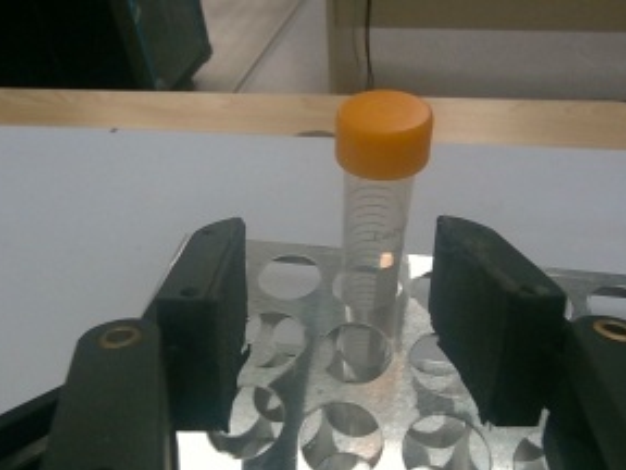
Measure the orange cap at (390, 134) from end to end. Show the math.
Actual span ~ 2.0 cm
Opposite edges: (337, 134), (431, 134)
Span in pixels = 431 - 337 = 94 px
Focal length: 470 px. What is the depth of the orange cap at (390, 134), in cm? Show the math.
Distance = focal length * actual span / span in pixels = 470 * 2.0 / 94 = 10.0 cm
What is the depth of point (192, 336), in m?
0.076
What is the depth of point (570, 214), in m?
0.259
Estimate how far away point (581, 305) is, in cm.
12.5
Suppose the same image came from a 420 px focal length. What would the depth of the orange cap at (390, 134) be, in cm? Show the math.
Distance = focal length * actual span / span in pixels = 420 * 2.0 / 94 = 8.9 cm
